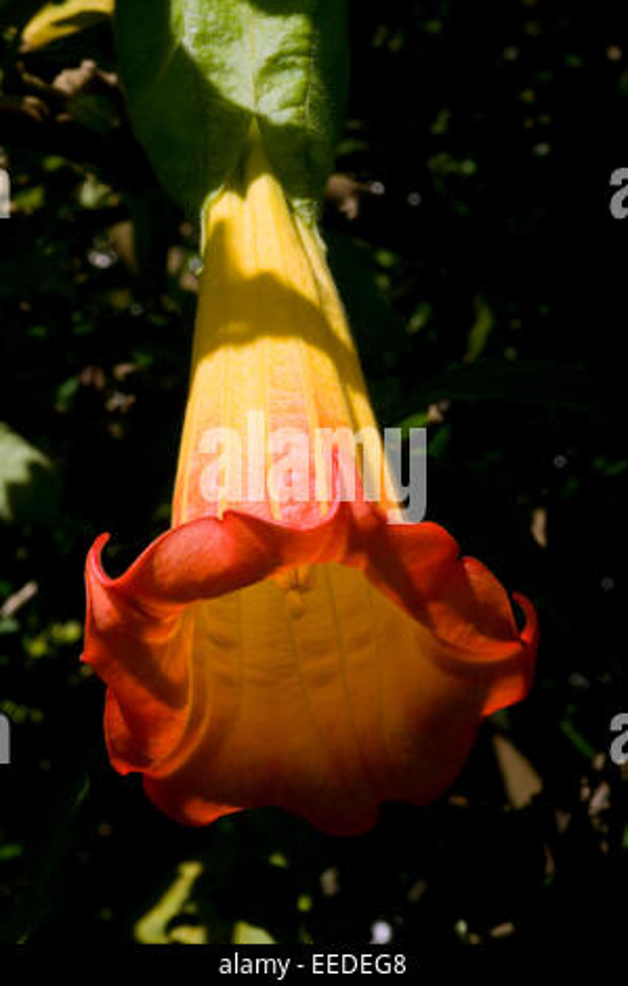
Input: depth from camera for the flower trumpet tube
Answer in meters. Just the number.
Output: 0.318
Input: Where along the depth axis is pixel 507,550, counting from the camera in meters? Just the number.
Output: 0.340
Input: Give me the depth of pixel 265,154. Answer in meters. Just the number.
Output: 0.322
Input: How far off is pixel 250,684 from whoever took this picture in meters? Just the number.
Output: 0.310
